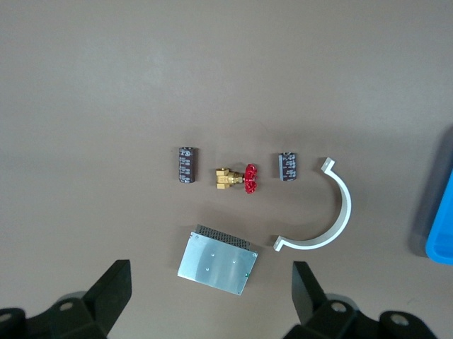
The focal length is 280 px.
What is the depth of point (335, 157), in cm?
49.8
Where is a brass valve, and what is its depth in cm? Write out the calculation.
Pixel: (227, 178)
Opposite edges: (216, 178), (243, 178)
Size in the image = 243 − 216 = 27 px
True size ≈ 4.7 cm
Distance from the camera = focal length × true size / size in the image = 280 × 4.7 / 27 = 48.7 cm
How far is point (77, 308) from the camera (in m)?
0.10
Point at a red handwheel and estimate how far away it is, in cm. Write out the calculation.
Pixel: (250, 185)
Opposite edges: (249, 193), (251, 164)
Size in the image = √((251 − 249)² + (193 − 164)²) = 29 px
True size ≈ 5.0 cm
Distance from the camera = focal length × true size / size in the image = 280 × 5.0 / 29 = 48.3 cm
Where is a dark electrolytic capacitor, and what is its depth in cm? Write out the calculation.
Pixel: (287, 159)
Opposite edges: (287, 152), (287, 180)
Size in the image = 180 − 152 = 28 px
True size ≈ 4.8 cm
Distance from the camera = focal length × true size / size in the image = 280 × 4.8 / 28 = 48.0 cm
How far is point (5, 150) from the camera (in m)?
0.51
